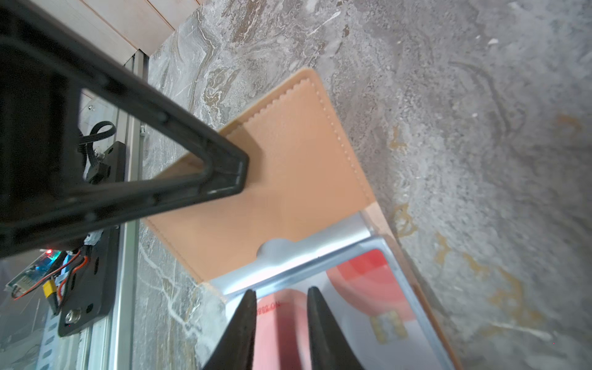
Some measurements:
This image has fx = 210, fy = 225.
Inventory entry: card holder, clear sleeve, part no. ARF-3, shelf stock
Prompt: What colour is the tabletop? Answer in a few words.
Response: Mottled grey

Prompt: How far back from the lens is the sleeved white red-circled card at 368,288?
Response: Close to 0.087 metres.

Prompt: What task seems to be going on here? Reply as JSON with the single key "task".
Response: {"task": "handling a card holder with a robot gripper"}

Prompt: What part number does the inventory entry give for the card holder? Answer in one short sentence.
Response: The part number is ARF-3.

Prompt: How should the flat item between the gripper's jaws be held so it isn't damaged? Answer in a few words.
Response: Gently, without bending it

